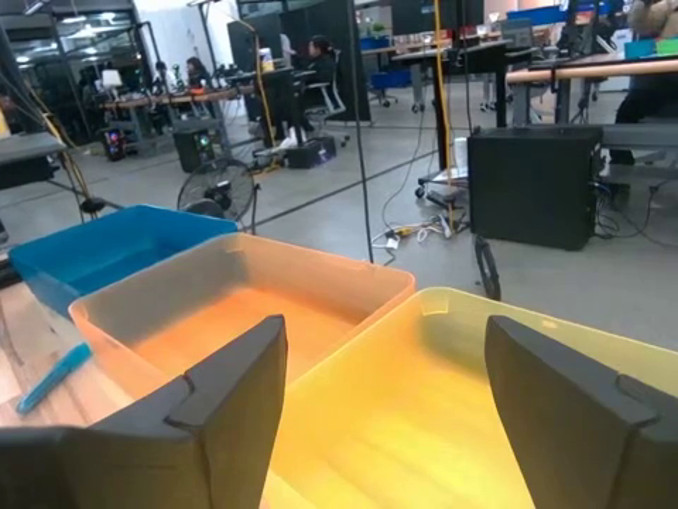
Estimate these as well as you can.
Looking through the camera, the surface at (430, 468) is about 0.27 m away.
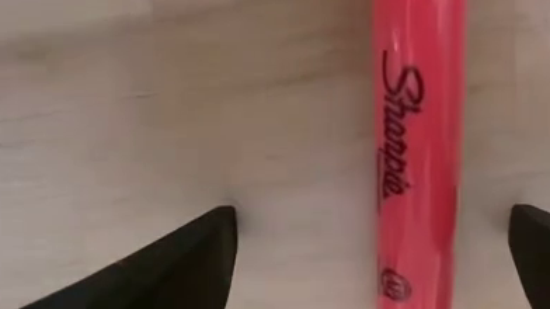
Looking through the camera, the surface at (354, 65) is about 0.09 m away.
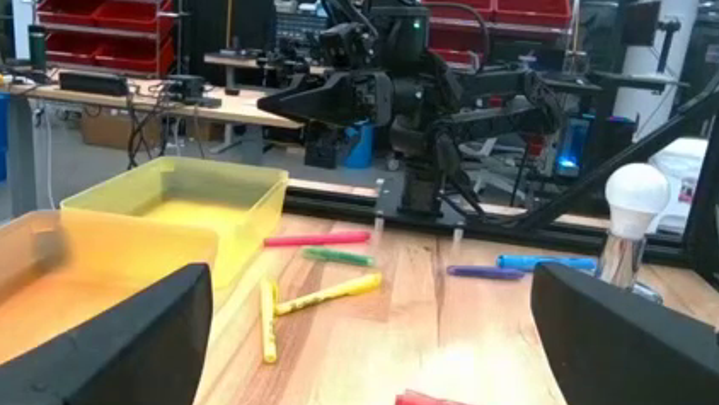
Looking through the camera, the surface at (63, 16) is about 4.75 m away.
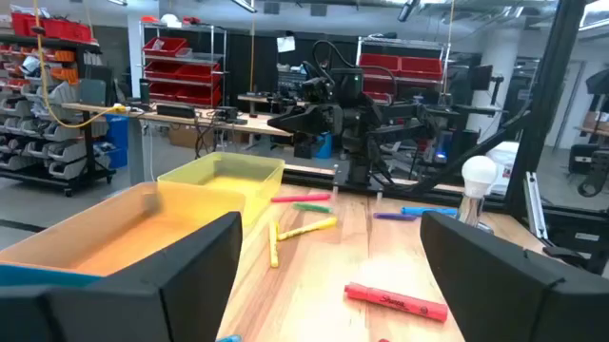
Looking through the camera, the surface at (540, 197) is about 0.66 m away.
